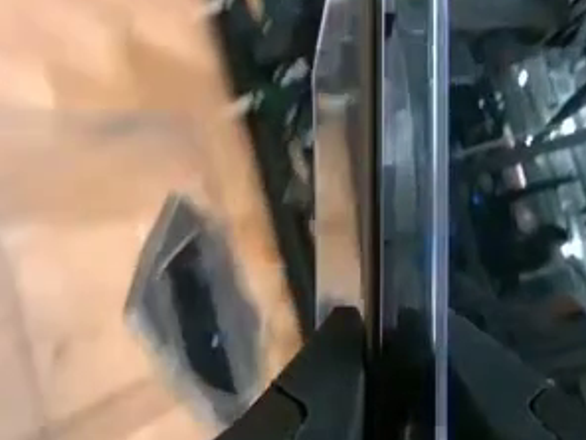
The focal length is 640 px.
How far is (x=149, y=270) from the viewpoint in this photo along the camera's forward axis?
16.66 inches

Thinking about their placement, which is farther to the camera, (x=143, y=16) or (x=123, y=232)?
(x=143, y=16)

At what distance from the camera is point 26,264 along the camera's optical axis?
12.53 inches

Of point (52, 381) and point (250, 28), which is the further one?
point (250, 28)

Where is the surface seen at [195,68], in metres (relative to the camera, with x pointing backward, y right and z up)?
(-0.600, -0.091, 0.141)

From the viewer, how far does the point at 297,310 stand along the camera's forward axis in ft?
2.220

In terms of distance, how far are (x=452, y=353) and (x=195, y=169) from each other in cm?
46.8

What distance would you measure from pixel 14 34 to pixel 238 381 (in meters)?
0.293

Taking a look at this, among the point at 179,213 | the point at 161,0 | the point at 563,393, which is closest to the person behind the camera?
the point at 563,393

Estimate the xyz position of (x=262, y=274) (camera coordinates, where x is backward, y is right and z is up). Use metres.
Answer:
(-0.606, -0.029, -0.051)

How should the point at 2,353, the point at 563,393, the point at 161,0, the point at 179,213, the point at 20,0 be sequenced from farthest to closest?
the point at 161,0, the point at 179,213, the point at 20,0, the point at 2,353, the point at 563,393

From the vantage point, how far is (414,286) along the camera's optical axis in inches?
3.38

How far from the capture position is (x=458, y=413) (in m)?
0.070

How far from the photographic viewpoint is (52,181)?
35.5cm

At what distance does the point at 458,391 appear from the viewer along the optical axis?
2.87 inches

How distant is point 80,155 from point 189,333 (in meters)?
0.144

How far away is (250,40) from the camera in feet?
2.265

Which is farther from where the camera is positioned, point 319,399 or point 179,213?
point 179,213

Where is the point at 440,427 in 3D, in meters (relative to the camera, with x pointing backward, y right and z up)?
(-0.074, 0.017, -0.024)

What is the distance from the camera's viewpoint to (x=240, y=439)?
0.062 m

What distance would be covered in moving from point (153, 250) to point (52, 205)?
0.098 metres

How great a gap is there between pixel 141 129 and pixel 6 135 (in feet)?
0.475
